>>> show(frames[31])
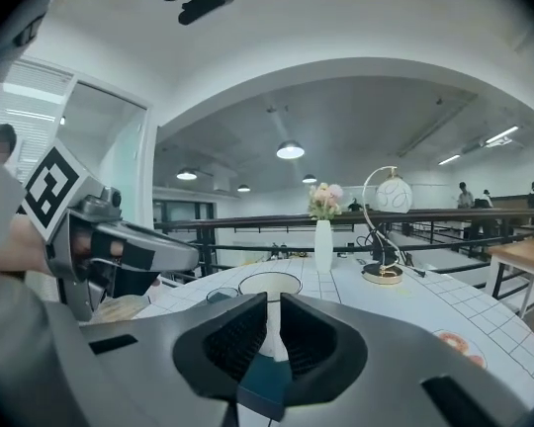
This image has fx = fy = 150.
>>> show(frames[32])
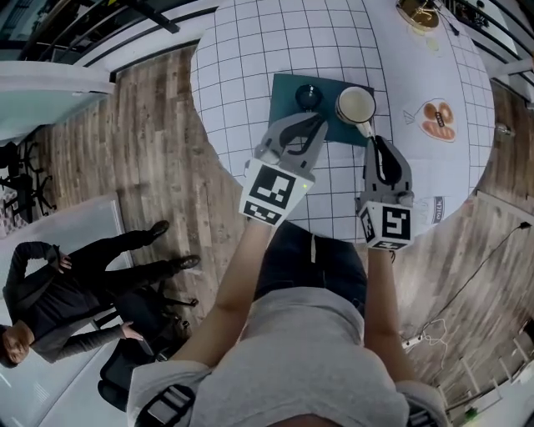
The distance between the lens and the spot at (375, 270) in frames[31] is 449 millimetres.
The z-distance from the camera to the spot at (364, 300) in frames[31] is 320 millimetres.
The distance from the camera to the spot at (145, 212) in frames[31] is 1339 millimetres.
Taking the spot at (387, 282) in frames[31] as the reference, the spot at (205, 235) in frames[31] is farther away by 892 millimetres.
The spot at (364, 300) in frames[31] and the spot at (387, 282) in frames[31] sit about 136 millimetres from each other.
